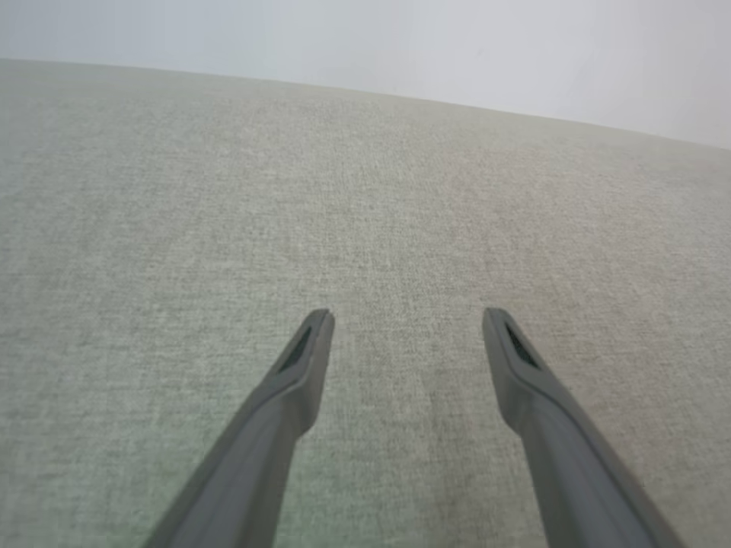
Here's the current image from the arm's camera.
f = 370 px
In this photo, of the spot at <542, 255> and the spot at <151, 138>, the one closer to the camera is the spot at <542, 255>.
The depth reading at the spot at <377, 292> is 137 mm.
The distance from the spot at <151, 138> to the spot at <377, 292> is 147 mm.
